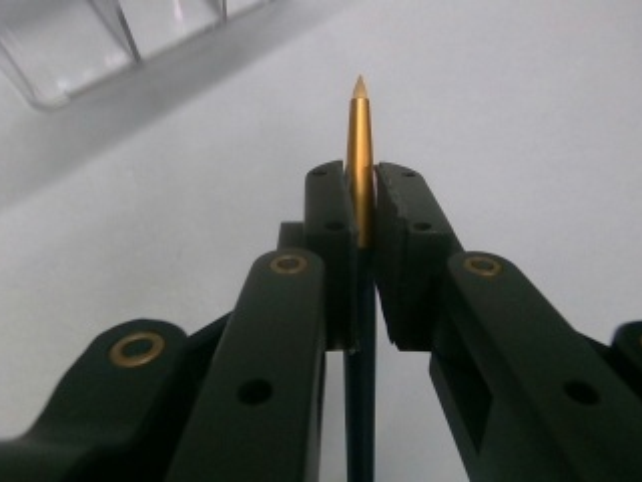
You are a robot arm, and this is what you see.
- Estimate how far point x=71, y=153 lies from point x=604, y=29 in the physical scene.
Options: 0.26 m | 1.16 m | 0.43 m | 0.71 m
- 0.26 m
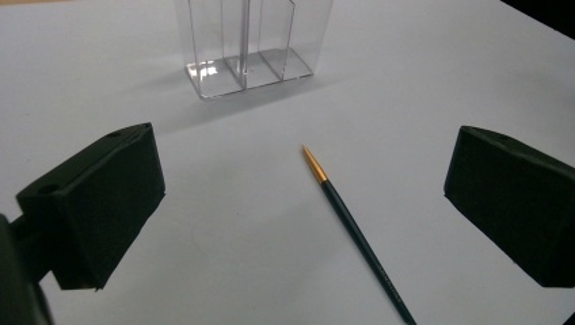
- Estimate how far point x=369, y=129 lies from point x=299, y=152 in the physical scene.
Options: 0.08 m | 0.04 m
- 0.08 m
